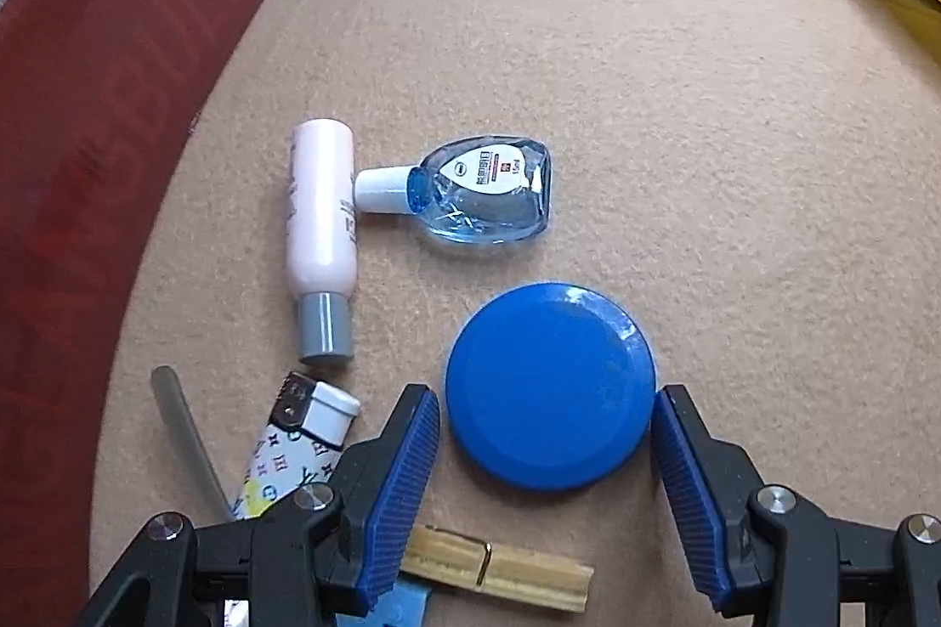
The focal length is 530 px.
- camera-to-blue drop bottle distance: 13.7 centimetres
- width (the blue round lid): 5.0 centimetres
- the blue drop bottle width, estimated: 2.9 centimetres
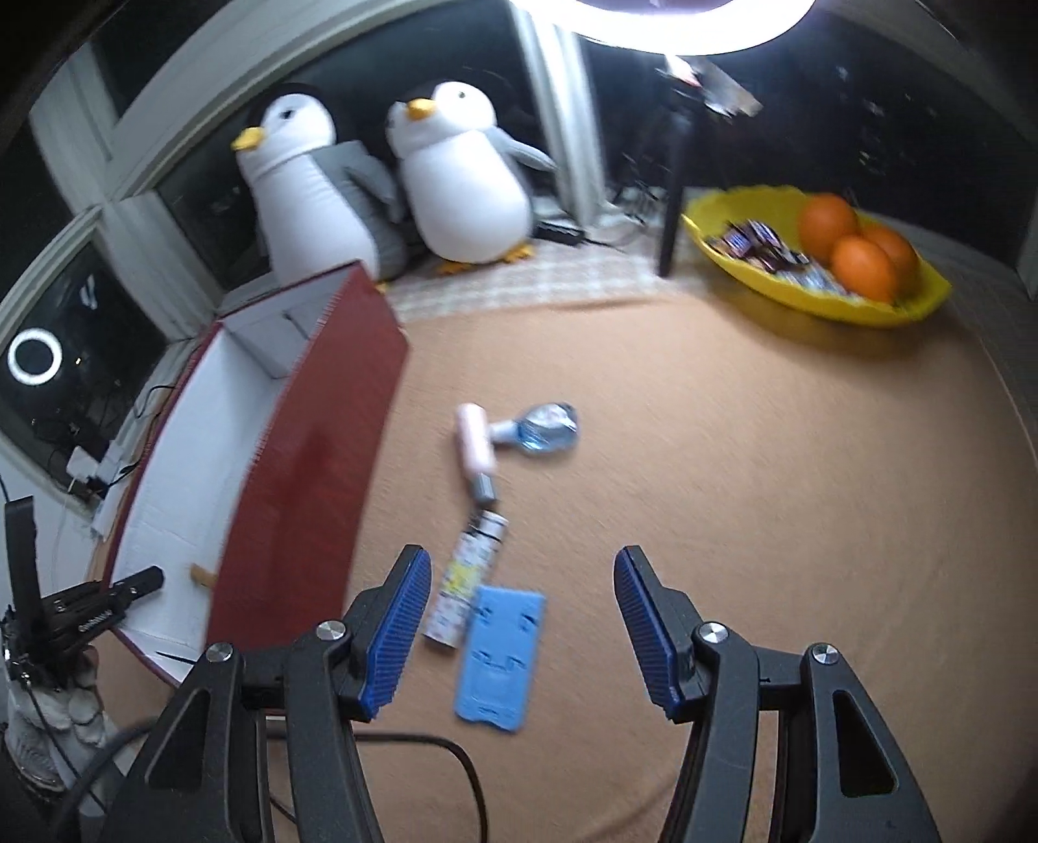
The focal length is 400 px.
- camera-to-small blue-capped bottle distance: 25.4 centimetres
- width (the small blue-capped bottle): 2.9 centimetres
